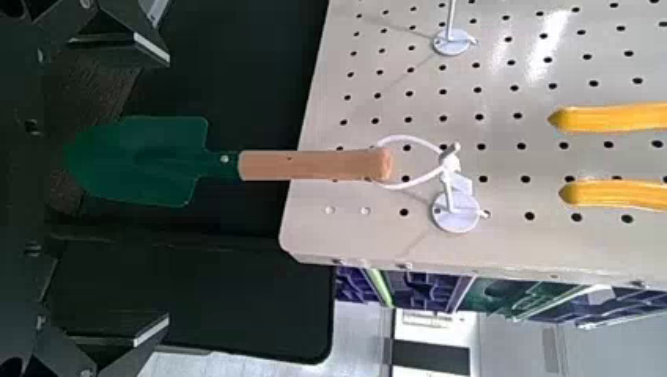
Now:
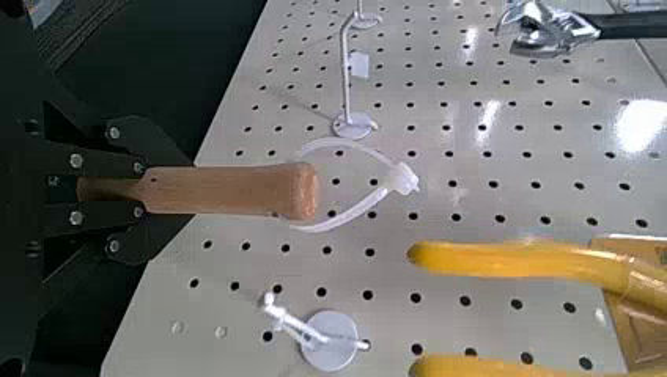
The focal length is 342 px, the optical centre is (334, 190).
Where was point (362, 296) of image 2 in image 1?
[478, 180]
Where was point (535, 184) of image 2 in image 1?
[637, 80]
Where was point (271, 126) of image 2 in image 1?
[374, 49]
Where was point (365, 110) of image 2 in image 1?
[462, 27]
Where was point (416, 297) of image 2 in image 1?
[526, 178]
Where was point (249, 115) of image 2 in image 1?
[352, 41]
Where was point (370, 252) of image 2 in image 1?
[481, 146]
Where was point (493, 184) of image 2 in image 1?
[593, 83]
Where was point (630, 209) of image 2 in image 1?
out of view
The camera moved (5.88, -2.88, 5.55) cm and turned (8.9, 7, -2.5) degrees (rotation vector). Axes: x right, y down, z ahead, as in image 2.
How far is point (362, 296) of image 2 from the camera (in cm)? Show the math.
Match in image 1: (478, 180)
Lens distortion: small
Without the rotation = (478, 180) rotated by (-8.9, -7, 2.5) degrees = (431, 238)
Shift in x = 431 - 362 = 69 px
Pixels from centre = 431 - 334 = 97 px
Depth = (focal length * move right - pixels from centre * move ahead) / shift = (342 * 5.88 - 97 * 5.55) / 69 = (2010.96 - 538.35) / 69 = 1472.61 / 69 = 21.3 cm
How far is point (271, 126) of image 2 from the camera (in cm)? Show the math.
Match in image 1: (374, 49)
Lens distortion: small
Without the rotation = (374, 49) rotated by (-8.9, -7, 2.5) degrees = (336, 110)
Shift in x = 336 - 271 = 65 px
Pixels from centre = 336 - 334 = 2 px
Depth = (focal length * move right - pixels from centre * move ahead) / shift = (342 * 5.88 - 2 * 5.55) / 65 = (2010.96 - 11.1) / 65 = 1999.86 / 65 = 30.8 cm
